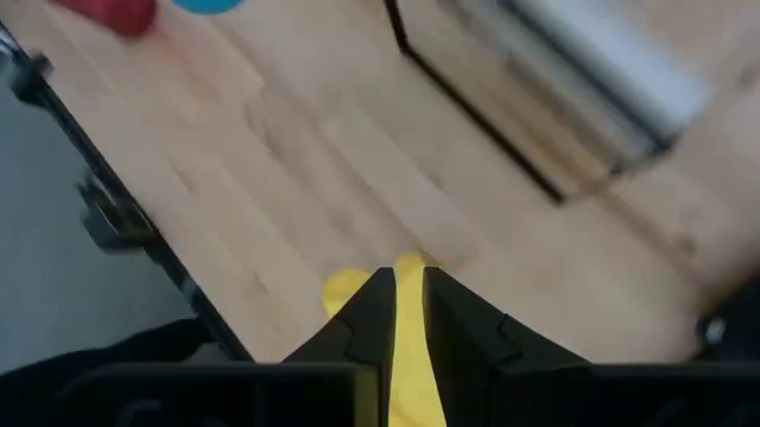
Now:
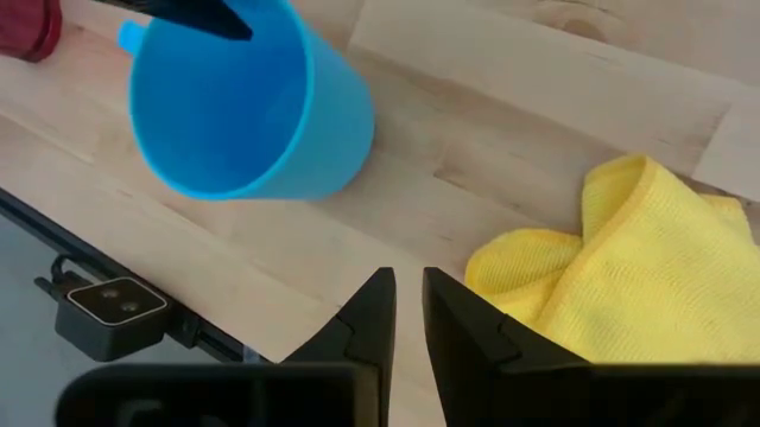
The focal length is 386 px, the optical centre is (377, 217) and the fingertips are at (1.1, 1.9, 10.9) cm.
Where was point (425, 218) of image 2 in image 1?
[319, 241]
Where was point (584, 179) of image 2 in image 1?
[395, 254]
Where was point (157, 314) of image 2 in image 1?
[143, 235]
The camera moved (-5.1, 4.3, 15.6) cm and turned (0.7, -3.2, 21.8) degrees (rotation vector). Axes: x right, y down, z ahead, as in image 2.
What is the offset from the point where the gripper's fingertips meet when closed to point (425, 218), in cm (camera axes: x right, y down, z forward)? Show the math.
Same point in image 1: (319, 241)
Lens distortion: small
Corrected for the turn = (319, 241) rotated by (-0.7, 3.2, -21.8) degrees = (354, 261)
Parallax in x = 354 - 425 = -71 px
Pixels from centre = 354 - 377 = -23 px
Depth = (focal length · move right - pixels from centre · move ahead) / parallax = (386 · (-5.1) - (-23) · 15.6) / (-71) = (-1968.6 - (-358.8)) / (-71) = -1609.8 / (-71) = 22.7 cm
Right of the camera = (x - centre x) · depth / focal length = (425 - 377) · 22.7 / 386 = 2.8 cm
Down from the camera = (y - centre y) · depth / focal length = (218 - 217) · 22.7 / 386 = 0.1 cm
From the fingertips = (right, down, depth) - fingertips = (2.8, 0.1, 22.7) - (1.1, 1.9, 10.9) = (1.7, -1.8, 11.8) cm
If I closed now, would that point be between the fingertips? no
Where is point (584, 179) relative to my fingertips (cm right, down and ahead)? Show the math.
Same point in image 1: (395, 254)
Lens distortion: small
Corrected for the turn = (395, 254) rotated by (-0.7, 3.2, -21.8) degrees = (430, 245)
Parallax in x = 430 - 584 = -154 px
Pixels from centre = 430 - 377 = 53 px
Depth = (focal length · move right - pixels from centre · move ahead) / parallax = (386 · (-5.1) - 53 · 15.6) / (-154) = (-1968.6 - 826.8) / (-154) = -2795.4 / (-154) = 18.2 cm
Right of the camera = (x - centre x) · depth / focal length = (584 - 377) · 18.2 / 386 = 9.8 cm
Down from the camera = (y - centre y) · depth / focal length = (179 - 217) · 18.2 / 386 = -1.8 cm
From the fingertips = (right, down, depth) - fingertips = (9.8, -1.8, 18.2) - (1.1, 1.9, 10.9) = (8.7, -3.7, 7.3) cm
If I closed now, would that point be between the fingertips? no
